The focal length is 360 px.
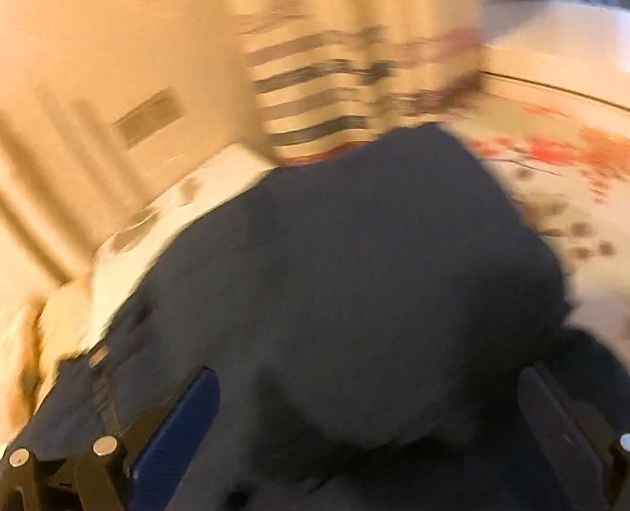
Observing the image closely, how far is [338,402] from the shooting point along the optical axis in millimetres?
132

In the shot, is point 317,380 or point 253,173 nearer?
point 317,380

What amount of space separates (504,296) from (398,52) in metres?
0.32

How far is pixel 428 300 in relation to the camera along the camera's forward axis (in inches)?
4.94

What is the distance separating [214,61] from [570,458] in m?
0.99

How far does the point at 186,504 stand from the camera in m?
0.15

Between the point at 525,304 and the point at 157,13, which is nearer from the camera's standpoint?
the point at 525,304

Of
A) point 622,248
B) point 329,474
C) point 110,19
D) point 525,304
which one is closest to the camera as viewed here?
point 525,304

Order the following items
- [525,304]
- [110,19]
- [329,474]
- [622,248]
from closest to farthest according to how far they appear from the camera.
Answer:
[525,304]
[329,474]
[622,248]
[110,19]

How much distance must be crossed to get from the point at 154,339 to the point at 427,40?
355 mm

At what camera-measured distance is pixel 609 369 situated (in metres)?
0.12

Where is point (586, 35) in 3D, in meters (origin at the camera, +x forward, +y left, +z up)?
(0.296, -0.323, 0.286)

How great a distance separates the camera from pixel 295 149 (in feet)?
2.35

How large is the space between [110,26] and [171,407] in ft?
3.07

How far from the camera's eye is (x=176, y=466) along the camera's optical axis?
3.14 inches

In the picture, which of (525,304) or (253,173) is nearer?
(525,304)

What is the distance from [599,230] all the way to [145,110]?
93.9 centimetres

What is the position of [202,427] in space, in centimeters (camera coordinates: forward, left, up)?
(9.8, 3.6, -5.1)

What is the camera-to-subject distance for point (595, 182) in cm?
22.3

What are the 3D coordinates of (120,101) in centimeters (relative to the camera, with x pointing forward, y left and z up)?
(75.4, 49.7, 37.8)

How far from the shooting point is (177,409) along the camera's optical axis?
0.09 metres

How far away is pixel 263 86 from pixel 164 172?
386 millimetres

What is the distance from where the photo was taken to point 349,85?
0.63 m
